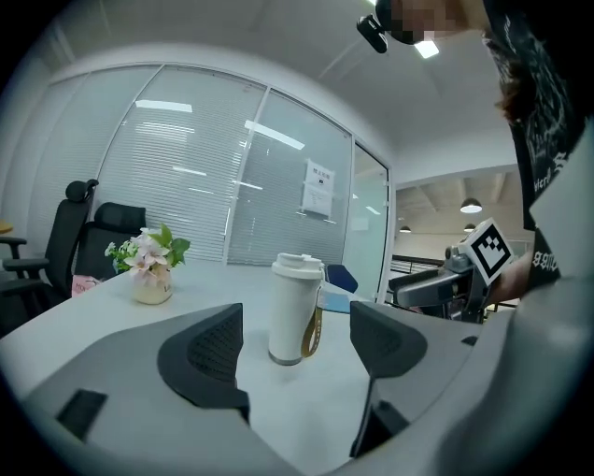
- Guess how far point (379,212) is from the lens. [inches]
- 77.0 in
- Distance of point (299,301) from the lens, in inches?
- 8.2 in
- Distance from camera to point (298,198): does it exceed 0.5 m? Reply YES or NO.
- YES
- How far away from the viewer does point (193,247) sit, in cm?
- 80.9 cm
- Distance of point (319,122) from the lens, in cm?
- 128.5 cm
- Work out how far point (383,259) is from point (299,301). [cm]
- 219.7 cm
